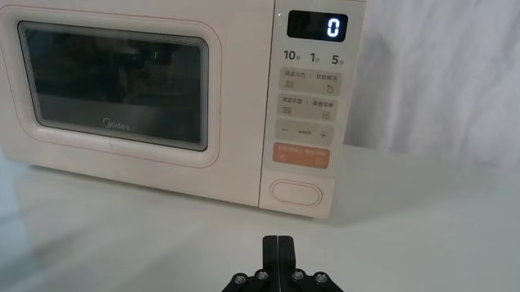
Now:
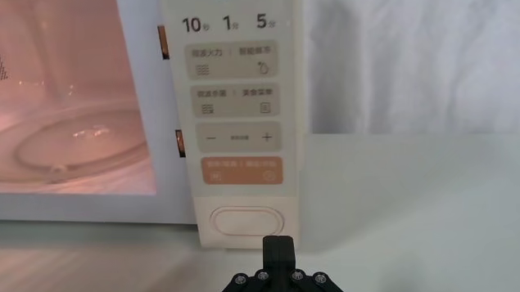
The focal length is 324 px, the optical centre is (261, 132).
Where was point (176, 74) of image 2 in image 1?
[271, 84]
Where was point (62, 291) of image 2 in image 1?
[160, 219]
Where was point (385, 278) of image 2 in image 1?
[388, 249]
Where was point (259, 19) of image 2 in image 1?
[333, 58]
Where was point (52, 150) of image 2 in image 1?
hidden
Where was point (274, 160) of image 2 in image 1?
[325, 152]
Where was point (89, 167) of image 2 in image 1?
hidden
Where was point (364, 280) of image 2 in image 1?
[373, 248]
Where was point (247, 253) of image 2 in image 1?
[291, 218]
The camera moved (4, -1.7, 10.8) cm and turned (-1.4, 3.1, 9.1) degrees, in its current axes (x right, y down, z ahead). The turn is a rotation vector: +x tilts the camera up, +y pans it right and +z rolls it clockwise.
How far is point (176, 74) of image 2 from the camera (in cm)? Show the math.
In image 1: (271, 84)
Lens distortion: small
Corrected for the turn = (271, 84) rotated by (1.4, -3.1, -9.1) degrees = (245, 76)
Disparity in x = 245 - 176 = 69 px
Pixels from centre = 245 - 261 = -16 px
Depth = (focal length * move right - pixels from centre * move ahead) / disparity = (324 * 4 - (-16) * 10.8) / 69 = (1296 - (-172.8)) / 69 = 1468.8 / 69 = 21.3 cm
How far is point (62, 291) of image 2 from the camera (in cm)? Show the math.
In image 1: (160, 219)
Lens distortion: small
Corrected for the turn = (160, 219) rotated by (1.4, -3.1, -9.1) degrees = (156, 228)
Disparity in x = 156 - 62 = 94 px
Pixels from centre = 156 - 261 = -105 px
Depth = (focal length * move right - pixels from centre * move ahead) / disparity = (324 * 4 - (-105) * 10.8) / 94 = (1296 - (-1134)) / 94 = 2430 / 94 = 25.9 cm
